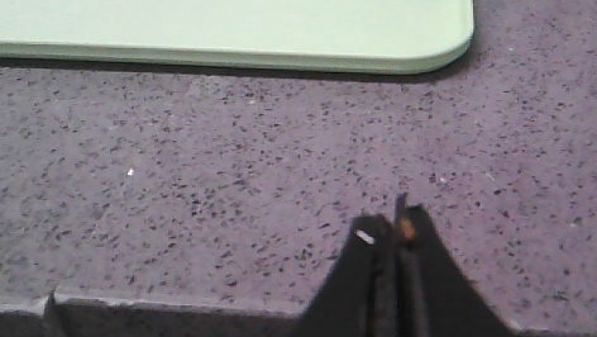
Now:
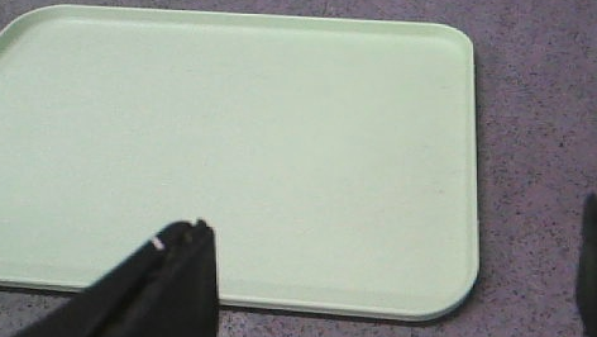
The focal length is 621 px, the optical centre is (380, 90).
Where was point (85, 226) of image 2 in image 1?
[50, 19]
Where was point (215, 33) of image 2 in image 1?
out of view
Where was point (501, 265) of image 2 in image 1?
[498, 45]
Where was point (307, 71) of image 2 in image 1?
out of view
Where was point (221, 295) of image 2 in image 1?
[194, 58]
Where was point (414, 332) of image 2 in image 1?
[404, 87]
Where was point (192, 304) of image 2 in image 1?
on the gripper
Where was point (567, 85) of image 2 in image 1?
out of view
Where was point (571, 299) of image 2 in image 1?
[574, 65]
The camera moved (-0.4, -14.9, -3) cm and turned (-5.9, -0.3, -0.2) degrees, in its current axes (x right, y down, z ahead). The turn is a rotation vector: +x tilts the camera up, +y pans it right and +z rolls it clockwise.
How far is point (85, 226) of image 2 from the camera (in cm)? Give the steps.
In image 1: (50, 19)
Lens distortion: small
Without the rotation = (50, 19) rotated by (5.9, 0.3, 0.2) degrees = (49, -48)
Shift in y = -48 - 226 = -274 px
Pixels from centre = -48 - 90 = -138 px
Depth = (focal length * move down - pixels from centre * move ahead) / shift = (621 * (-14.9) - (-138) * (-3)) / (-274) = (-9252.9 - 414) / (-274) = -9666.9 / (-274) = 35.3 cm
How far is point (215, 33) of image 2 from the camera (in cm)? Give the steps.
In image 1: out of view, so can't triangulate
Depth by eye: about 51.4 cm
